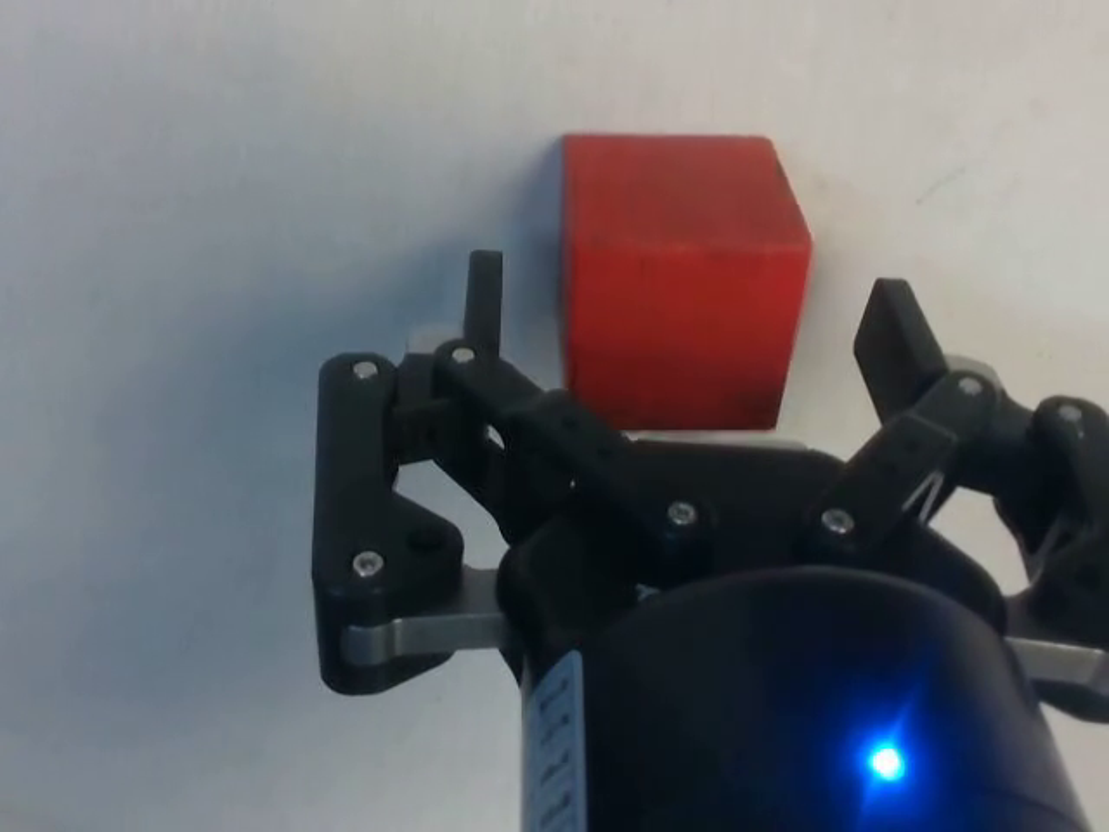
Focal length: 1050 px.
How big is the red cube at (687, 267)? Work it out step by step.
True size ≈ 6.8 cm
Endpoints: (687, 137), (687, 429)
Size in the image = 429 − 137 = 292 px
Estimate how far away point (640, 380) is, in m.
0.232
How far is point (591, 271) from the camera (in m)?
0.213
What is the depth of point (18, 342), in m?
0.281
